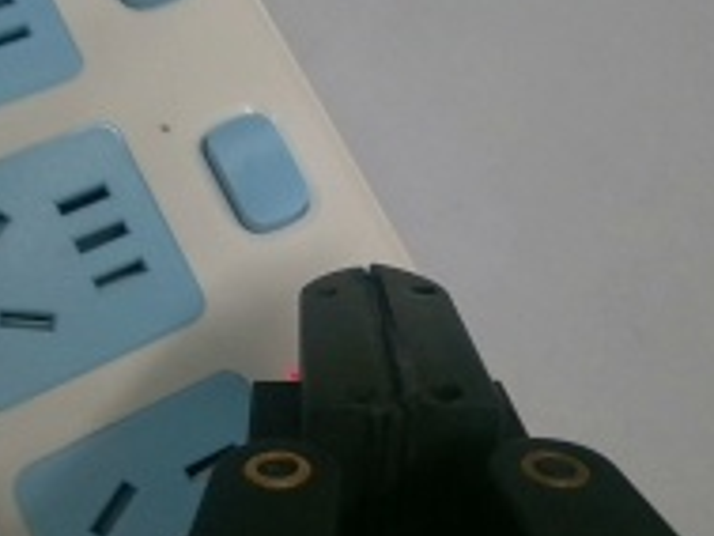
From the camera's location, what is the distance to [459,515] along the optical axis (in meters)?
0.080

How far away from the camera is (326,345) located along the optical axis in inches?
3.41

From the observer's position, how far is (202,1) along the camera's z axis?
0.132 metres

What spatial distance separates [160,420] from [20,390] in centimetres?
1.9

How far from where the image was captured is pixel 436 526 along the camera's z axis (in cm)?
8.0

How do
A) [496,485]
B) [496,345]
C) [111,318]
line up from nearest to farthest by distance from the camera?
1. [496,485]
2. [111,318]
3. [496,345]

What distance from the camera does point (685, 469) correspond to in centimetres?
15.8

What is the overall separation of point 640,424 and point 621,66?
0.078 meters

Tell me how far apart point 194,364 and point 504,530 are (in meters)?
0.057

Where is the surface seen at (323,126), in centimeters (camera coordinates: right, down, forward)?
(-0.6, -2.2, 13.1)

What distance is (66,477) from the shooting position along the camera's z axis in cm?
10.5

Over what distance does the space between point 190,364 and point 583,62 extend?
0.115 meters

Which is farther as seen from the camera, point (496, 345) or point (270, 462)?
point (496, 345)

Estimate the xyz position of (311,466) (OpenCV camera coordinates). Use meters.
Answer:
(-0.004, 0.017, 0.071)

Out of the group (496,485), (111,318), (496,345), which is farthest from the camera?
(496,345)

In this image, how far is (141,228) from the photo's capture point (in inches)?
4.63

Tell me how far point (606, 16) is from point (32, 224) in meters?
0.134

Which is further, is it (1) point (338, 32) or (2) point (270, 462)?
(1) point (338, 32)

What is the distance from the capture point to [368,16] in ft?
0.567

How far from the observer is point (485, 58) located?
176 mm

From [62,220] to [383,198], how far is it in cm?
6.6

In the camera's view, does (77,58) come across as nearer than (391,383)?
No

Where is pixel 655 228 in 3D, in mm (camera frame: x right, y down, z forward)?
(61, -8, 173)
